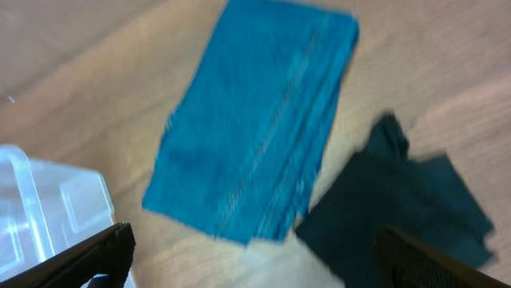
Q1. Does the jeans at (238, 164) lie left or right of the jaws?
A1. Left for the jeans at (238, 164).

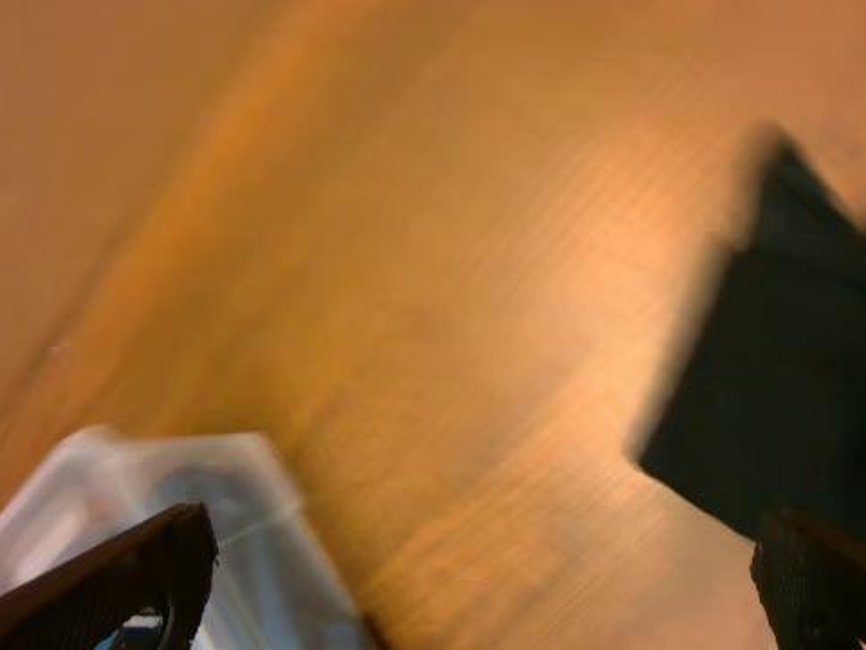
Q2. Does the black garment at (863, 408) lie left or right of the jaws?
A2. Right for the black garment at (863, 408).

